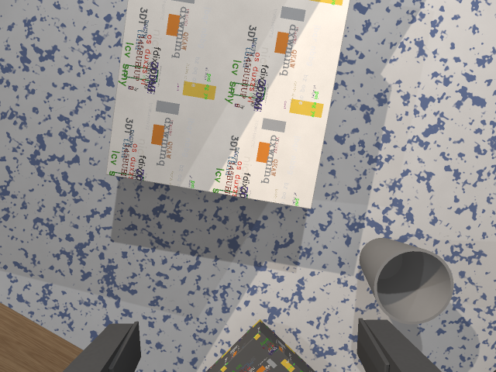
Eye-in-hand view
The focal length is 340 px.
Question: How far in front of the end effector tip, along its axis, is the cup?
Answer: Roughly 307 millimeters

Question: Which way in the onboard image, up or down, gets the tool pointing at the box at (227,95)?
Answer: Up

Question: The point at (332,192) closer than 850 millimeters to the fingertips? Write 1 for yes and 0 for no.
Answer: 1

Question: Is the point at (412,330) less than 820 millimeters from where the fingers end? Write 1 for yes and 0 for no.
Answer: 1

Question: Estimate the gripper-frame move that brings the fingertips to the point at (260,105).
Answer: Right: 13 millimeters; up: 79 millimeters; forward: 271 millimeters

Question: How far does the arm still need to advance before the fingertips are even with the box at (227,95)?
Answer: Roughly 273 millimeters

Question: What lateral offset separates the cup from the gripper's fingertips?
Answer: Right: 197 millimeters

